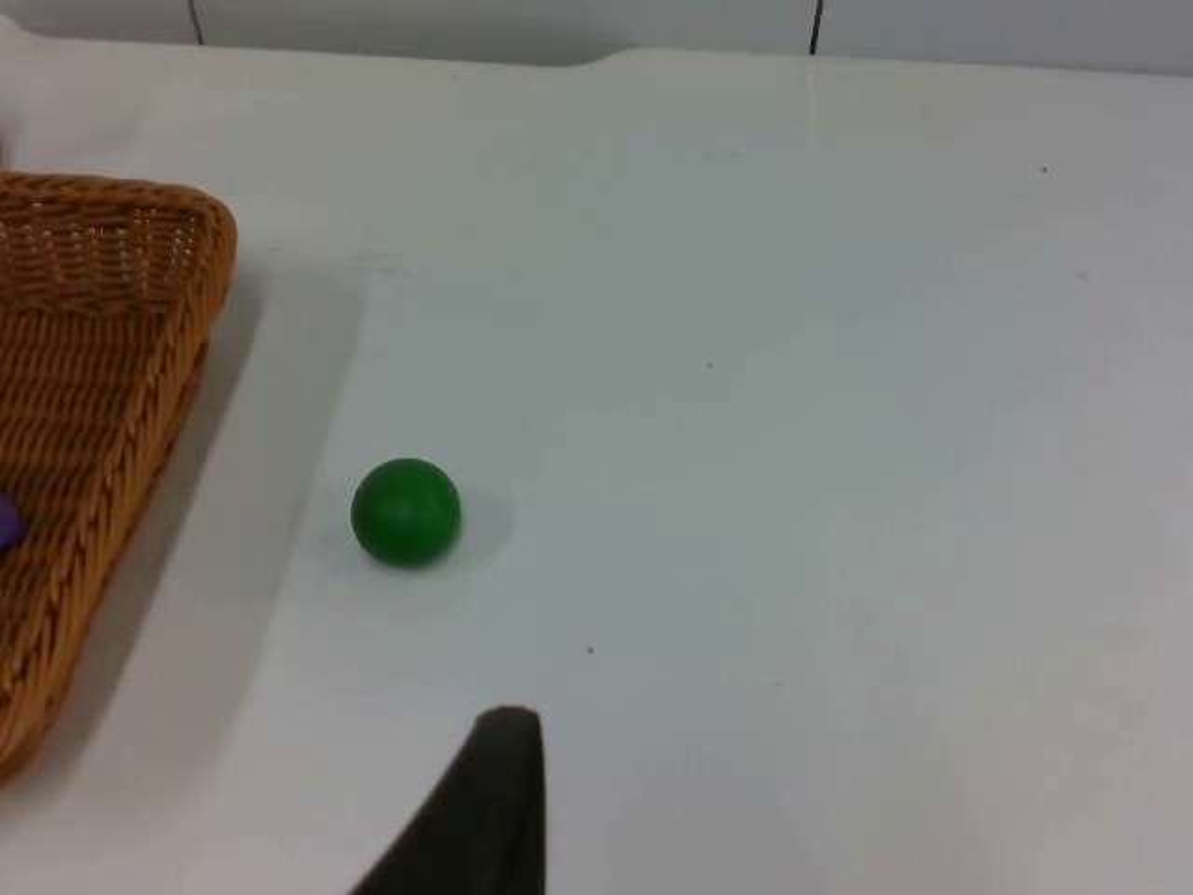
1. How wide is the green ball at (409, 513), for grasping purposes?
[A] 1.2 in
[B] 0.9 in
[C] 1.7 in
C
